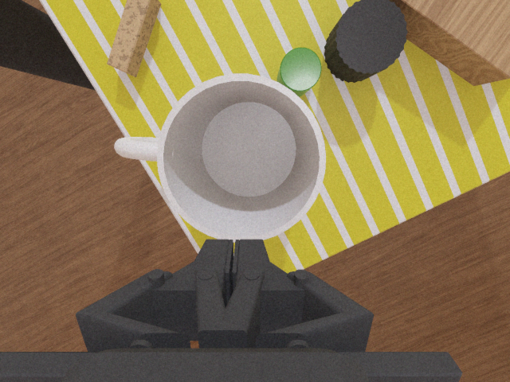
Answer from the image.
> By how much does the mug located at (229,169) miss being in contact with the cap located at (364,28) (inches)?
approximately 1.7 inches
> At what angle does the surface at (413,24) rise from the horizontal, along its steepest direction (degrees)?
approximately 90 degrees
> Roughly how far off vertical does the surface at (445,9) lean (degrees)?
approximately 90 degrees
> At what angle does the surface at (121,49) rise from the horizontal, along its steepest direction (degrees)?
approximately 0 degrees
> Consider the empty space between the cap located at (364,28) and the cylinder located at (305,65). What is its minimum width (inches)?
approximately 0.5 inches
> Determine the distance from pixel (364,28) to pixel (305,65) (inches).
approximately 1.6 inches
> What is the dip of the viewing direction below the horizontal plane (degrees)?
approximately 78 degrees
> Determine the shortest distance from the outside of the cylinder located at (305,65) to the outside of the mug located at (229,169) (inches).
approximately 0.4 inches
